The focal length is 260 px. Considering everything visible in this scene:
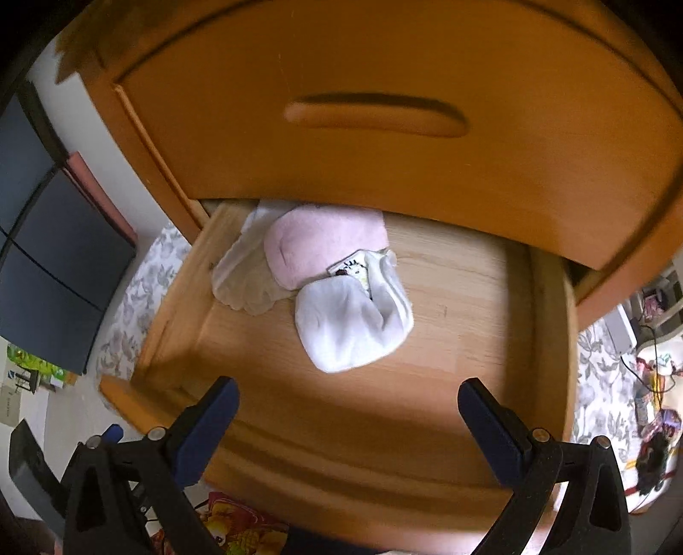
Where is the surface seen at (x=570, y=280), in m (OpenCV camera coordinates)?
(0.201, -0.018, 0.172)

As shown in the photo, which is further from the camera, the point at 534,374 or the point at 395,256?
the point at 395,256

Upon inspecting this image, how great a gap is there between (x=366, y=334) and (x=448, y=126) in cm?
16.9

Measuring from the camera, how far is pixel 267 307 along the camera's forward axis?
25.7 cm

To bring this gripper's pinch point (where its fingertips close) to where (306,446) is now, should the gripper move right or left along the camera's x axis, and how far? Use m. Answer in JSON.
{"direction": "left", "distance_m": 0.036}

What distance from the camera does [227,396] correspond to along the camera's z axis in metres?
0.093

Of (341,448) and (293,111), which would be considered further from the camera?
(341,448)

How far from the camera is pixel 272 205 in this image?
0.867ft

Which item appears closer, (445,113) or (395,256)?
(445,113)

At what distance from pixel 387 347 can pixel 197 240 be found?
0.702 feet

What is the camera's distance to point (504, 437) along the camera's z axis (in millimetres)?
66

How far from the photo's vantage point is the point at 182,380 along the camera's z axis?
230mm

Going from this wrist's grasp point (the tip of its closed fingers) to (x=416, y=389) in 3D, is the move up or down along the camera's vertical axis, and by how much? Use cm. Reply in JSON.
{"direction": "down", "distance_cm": 4.1}

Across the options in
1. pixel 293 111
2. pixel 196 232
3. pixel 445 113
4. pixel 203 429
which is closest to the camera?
pixel 203 429

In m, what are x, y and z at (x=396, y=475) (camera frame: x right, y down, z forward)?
(0.041, 0.143, 0.177)

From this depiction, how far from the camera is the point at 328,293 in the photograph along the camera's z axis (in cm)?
22.9

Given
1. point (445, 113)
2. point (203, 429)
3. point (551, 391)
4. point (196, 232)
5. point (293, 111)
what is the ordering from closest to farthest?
point (203, 429)
point (445, 113)
point (293, 111)
point (551, 391)
point (196, 232)

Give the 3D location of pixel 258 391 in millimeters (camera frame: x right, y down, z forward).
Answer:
(-81, 85, 224)

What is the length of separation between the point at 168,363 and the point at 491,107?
0.312 m

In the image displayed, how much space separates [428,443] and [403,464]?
0.028 meters

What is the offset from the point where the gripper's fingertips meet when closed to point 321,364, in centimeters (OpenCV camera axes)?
(-2.3, 1.9, 9.4)

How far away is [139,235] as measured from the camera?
1.258 meters

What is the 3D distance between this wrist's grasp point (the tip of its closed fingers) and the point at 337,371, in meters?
0.102

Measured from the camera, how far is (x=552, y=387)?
0.160 meters

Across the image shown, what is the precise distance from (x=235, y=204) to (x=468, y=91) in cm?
25.8

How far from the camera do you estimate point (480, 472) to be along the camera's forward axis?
0.172 m

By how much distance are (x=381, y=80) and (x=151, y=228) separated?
1529mm
